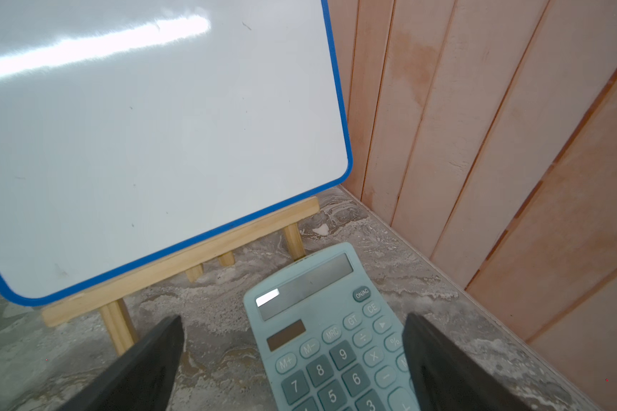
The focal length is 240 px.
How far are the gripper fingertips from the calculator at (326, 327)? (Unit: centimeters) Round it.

Around 14 centimeters.

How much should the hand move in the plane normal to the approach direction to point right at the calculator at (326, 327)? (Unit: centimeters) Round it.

Right by 3 centimeters and down by 11 centimeters.

